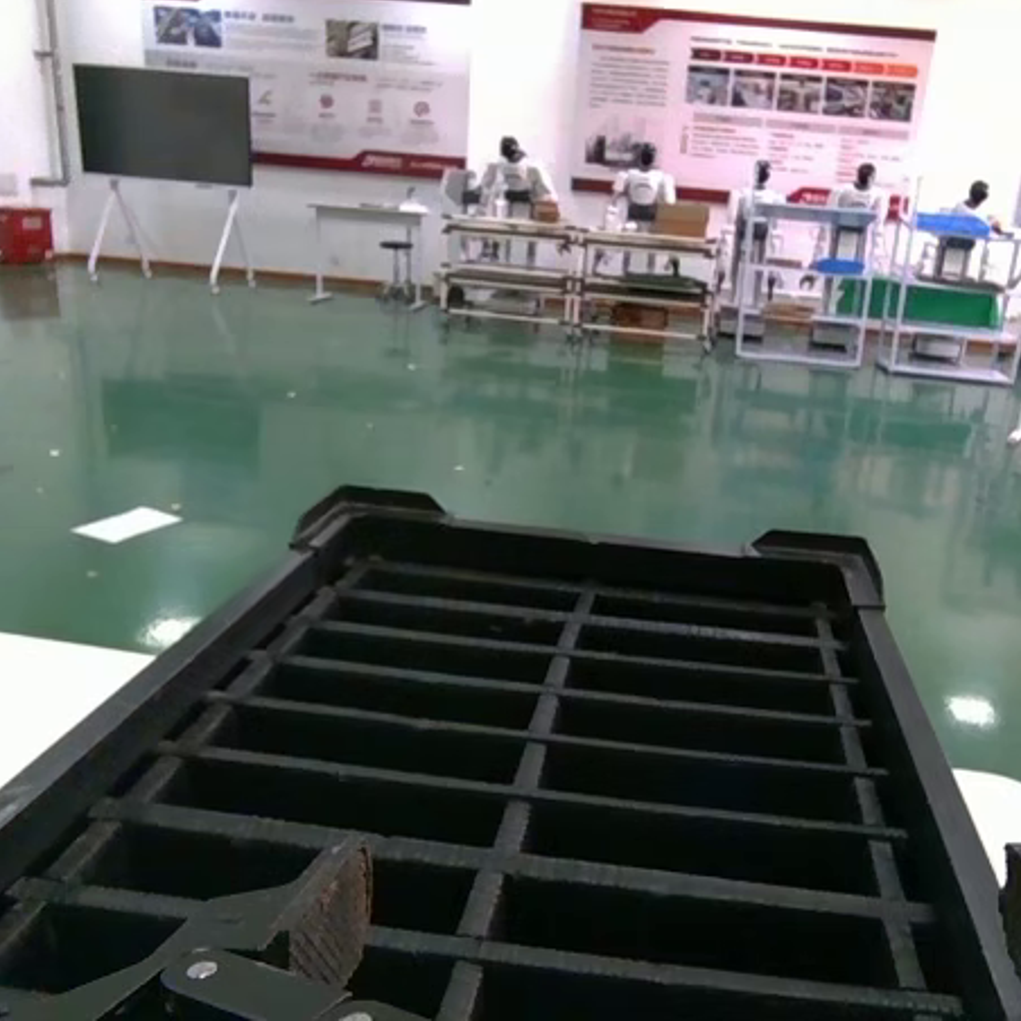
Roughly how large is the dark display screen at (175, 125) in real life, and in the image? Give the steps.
True size ~ 137.3 cm
Edge pixels: (78, 118), (249, 132)
Size in the image = sqrt((249 - 78)**2 + (132 - 118)**2) = 172 px
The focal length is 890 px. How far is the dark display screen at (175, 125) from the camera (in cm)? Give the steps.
Distance = focal length * true size / size in the image = 890 * 137.3 / 172 = 710.4 cm
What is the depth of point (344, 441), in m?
3.807
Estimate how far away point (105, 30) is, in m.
7.152
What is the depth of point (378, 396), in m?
4.634
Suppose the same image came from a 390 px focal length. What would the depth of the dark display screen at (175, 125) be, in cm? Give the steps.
Distance = focal length * true size / size in the image = 390 * 137.3 / 172 = 311.3 cm
